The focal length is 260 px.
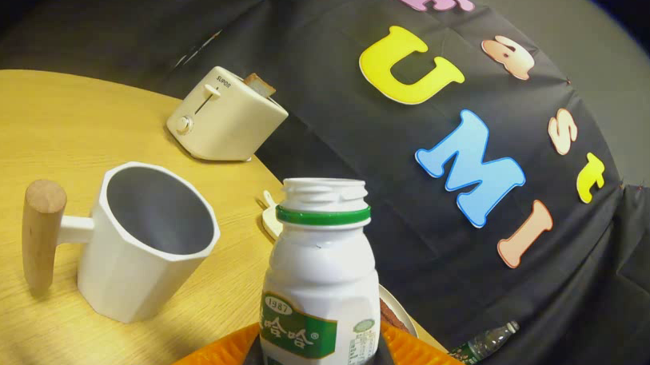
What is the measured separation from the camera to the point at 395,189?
2.653ft

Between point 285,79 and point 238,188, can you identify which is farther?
point 285,79

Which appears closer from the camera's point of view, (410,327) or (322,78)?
(410,327)

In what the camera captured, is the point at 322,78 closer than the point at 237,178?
No

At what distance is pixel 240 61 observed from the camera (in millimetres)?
883

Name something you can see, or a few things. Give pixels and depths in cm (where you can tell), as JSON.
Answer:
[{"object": "cream toaster", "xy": [227, 117], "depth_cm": 45.9}, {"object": "coaster", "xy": [398, 315]}, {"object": "bottle", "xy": [320, 307], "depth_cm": 8.4}, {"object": "table", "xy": [13, 141]}]

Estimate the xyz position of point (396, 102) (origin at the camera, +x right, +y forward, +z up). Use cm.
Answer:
(23.1, 81.3, 31.0)

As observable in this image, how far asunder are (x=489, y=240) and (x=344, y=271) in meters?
0.888

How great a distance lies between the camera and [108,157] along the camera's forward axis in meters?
0.284

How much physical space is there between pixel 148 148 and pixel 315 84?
62.2 cm

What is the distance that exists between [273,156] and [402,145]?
0.424 m

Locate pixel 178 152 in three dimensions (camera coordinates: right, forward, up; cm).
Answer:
(-28.6, 46.0, 7.8)

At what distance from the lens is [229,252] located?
32.3 centimetres

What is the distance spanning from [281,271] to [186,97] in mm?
529

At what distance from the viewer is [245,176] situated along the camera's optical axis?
0.614 metres

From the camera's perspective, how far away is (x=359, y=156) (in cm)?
82.8

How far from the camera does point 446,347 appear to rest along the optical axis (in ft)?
2.483

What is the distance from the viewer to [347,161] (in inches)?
32.81
